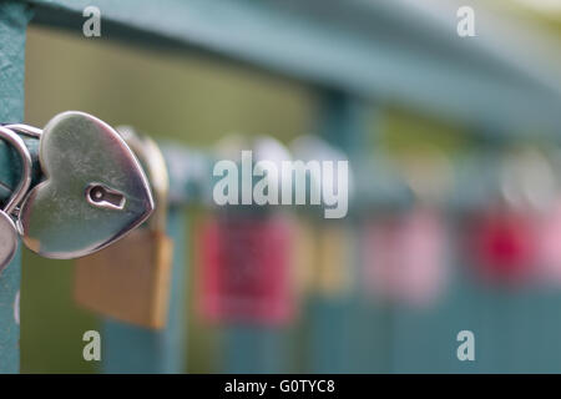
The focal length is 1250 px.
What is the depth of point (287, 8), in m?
0.61
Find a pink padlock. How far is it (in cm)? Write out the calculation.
Position in the image: (246, 269)
Edge pixels: (244, 215), (248, 322)
Size in pixels = sqrt((248 - 244)**2 + (322 - 215)**2) = 107 px
Actual size ~ 4.8 cm
Depth = focal length * actual size / size in pixels = 1250 * 4.8 / 107 = 56.1 cm
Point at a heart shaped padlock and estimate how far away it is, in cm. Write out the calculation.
Position in the image: (82, 190)
Edge pixels: (62, 258), (102, 121)
Size in pixels = sqrt((102 - 62)**2 + (258 - 121)**2) = 143 px
Actual size ~ 4.1 cm
Depth = focal length * actual size / size in pixels = 1250 * 4.1 / 143 = 35.8 cm
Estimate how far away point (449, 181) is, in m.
0.77
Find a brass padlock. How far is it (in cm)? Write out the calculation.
Position in the image: (132, 257)
Edge pixels: (120, 319), (155, 145)
Size in pixels = sqrt((155 - 120)**2 + (319 - 145)**2) = 177 px
Actual size ~ 5.9 cm
Depth = focal length * actual size / size in pixels = 1250 * 5.9 / 177 = 41.7 cm
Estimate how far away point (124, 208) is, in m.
0.36
